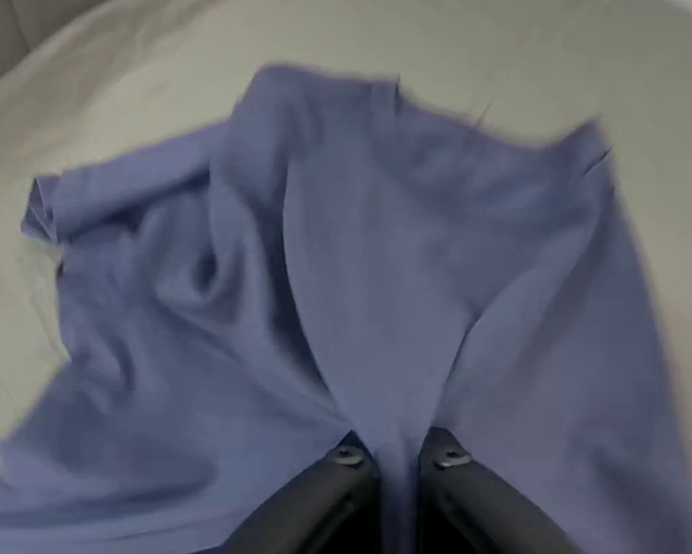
Looking at the spot at pixel [173, 386] and the spot at pixel [291, 56], what sits nearer the lens is the spot at pixel [173, 386].
From the camera's viewpoint, the closer of the spot at pixel [430, 124] and the spot at pixel [674, 472] is the spot at pixel [674, 472].
Between the spot at pixel [113, 314] and the spot at pixel [99, 9], the object deeper in the scene is the spot at pixel [99, 9].
The spot at pixel [186, 162] appears at a camera distance of twenty-one centimetres.
The straight-line distance between the spot at pixel [186, 162] and the spot at pixel [99, 9] is forty-five centimetres.
